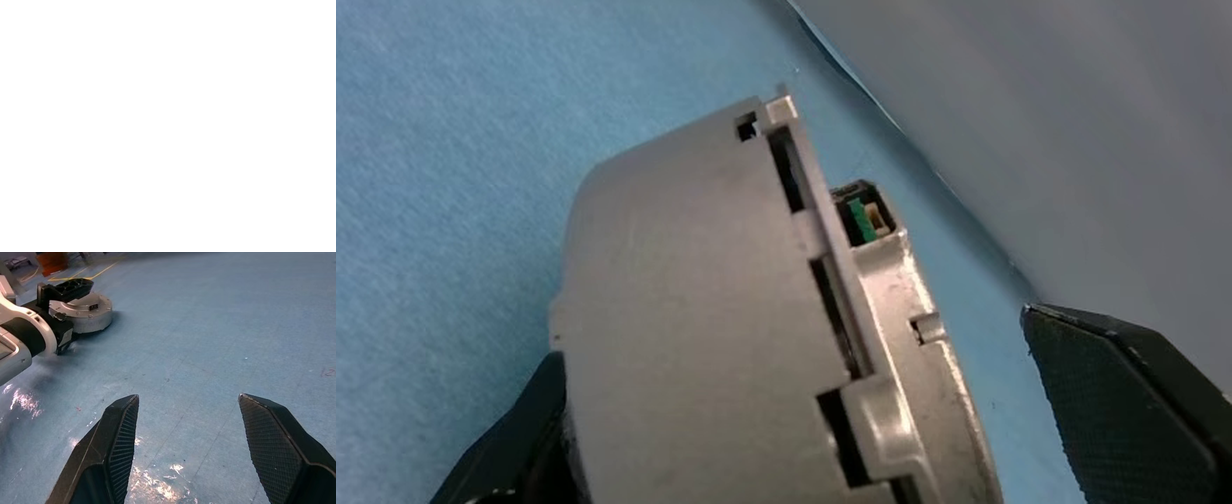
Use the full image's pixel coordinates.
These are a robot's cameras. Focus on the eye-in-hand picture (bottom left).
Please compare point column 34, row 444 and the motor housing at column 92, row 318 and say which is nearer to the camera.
point column 34, row 444
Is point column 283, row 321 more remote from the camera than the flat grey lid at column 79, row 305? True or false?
False.
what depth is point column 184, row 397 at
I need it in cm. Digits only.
18.6
